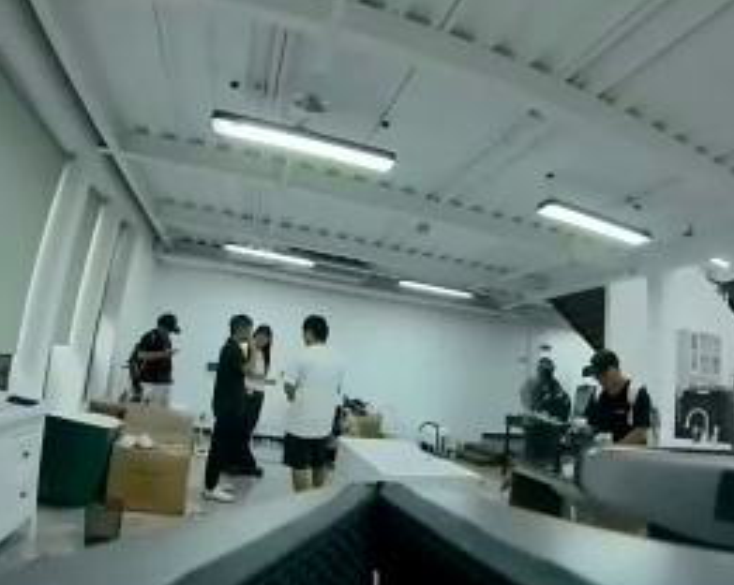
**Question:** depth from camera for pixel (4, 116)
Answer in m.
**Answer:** 1.95 m

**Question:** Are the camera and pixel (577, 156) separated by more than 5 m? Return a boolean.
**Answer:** False

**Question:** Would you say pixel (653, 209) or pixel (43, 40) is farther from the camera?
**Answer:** Pixel (653, 209)

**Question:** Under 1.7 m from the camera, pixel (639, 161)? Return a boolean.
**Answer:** False

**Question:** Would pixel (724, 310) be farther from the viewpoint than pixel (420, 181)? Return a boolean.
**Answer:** True

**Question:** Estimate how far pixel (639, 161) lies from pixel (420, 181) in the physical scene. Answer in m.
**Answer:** 1.77 m

